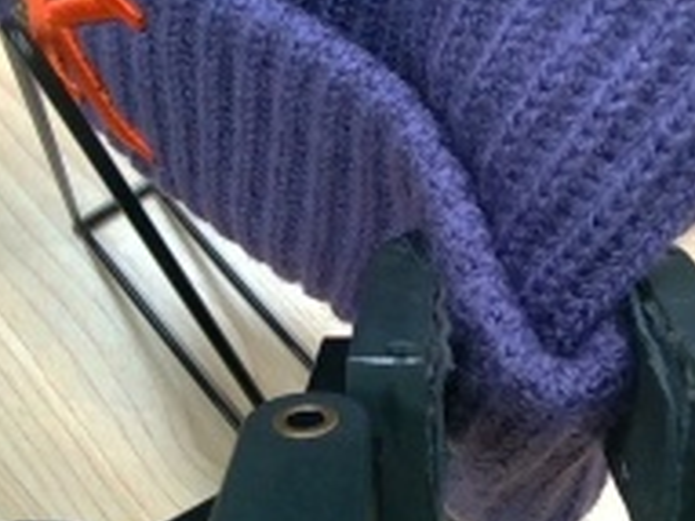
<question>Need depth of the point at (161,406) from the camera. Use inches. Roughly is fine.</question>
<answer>11 inches or so.</answer>
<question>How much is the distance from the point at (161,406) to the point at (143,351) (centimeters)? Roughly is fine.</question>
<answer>2 centimeters</answer>
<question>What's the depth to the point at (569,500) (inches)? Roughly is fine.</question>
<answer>The camera is 4 inches from the point at (569,500).</answer>
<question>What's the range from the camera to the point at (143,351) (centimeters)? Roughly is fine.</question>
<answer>The camera is 29 centimeters from the point at (143,351).</answer>
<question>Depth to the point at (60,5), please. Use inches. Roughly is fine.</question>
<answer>Somewhere near 6 inches.</answer>
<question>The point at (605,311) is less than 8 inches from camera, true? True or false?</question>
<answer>True</answer>
